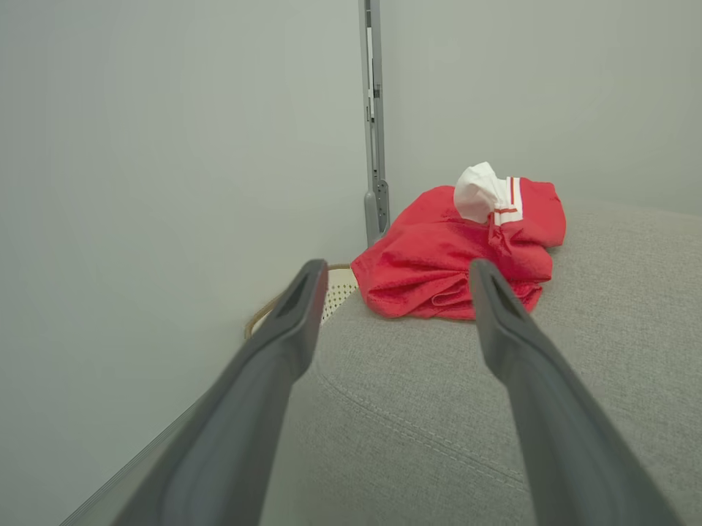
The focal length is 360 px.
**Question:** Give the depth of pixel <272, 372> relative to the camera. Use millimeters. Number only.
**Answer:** 74

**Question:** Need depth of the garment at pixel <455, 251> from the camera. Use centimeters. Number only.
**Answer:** 33.7

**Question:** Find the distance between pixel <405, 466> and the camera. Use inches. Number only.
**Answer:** 10.3

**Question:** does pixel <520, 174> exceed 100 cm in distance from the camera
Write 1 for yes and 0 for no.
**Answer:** 0

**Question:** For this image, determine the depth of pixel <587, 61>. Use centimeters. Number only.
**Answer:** 65.9

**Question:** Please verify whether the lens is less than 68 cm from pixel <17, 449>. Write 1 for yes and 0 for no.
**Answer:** 1

